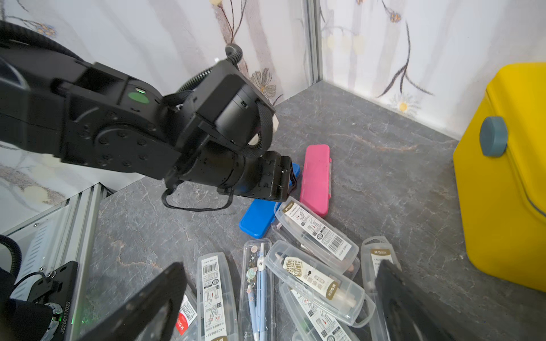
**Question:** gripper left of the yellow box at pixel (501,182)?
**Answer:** yes

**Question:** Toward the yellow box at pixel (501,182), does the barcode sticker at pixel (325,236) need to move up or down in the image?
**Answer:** up

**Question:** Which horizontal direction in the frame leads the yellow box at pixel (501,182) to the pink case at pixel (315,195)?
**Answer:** left

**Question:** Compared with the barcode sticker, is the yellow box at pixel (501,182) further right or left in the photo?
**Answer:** right

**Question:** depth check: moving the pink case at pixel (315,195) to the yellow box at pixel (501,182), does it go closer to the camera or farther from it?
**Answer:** closer

